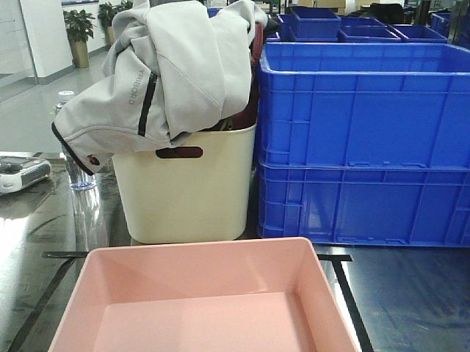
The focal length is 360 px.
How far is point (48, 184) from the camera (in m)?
0.902
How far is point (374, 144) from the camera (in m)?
0.601
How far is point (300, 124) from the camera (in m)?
0.584
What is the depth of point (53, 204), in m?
0.824
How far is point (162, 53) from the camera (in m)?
0.457
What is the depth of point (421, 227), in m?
0.670
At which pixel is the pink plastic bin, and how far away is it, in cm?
(275, 292), 57.4 cm
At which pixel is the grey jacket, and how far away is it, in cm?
(171, 71), 45.9 cm
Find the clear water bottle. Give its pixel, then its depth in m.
(81, 180), 0.867 m
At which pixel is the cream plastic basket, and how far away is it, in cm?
(197, 188), 62.6 cm
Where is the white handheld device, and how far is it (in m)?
(17, 173), 0.829 m
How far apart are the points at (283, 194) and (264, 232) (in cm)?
9.5
